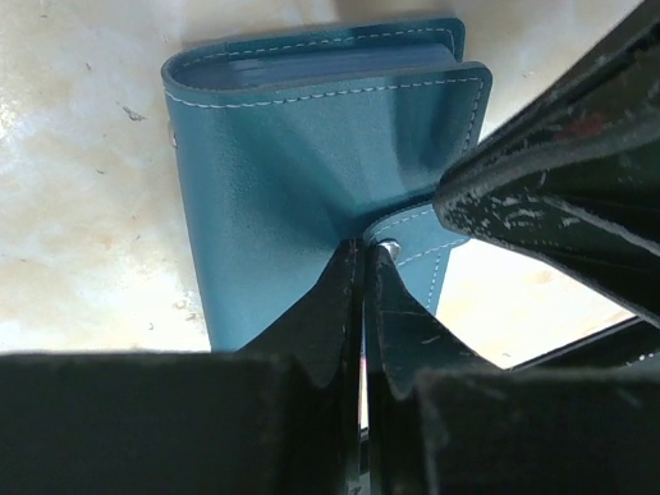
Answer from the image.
how far left-right is the wallet at x=328, y=117 relative to the hand
Answer:
Left: 0.7 cm.
Along the approach axis only, how far from the fingertips to the wallet at x=328, y=117?
Answer:
Approximately 0.9 cm.
